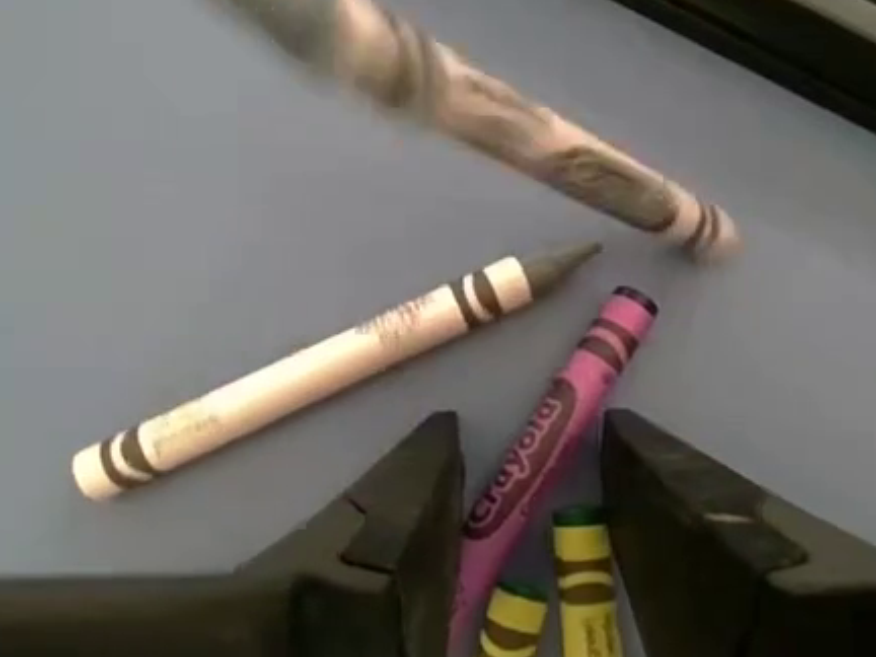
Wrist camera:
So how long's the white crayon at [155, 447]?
9.2 cm

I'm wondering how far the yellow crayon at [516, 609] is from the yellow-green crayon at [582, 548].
1.4 cm

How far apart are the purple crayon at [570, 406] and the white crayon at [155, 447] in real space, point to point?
6.6 cm

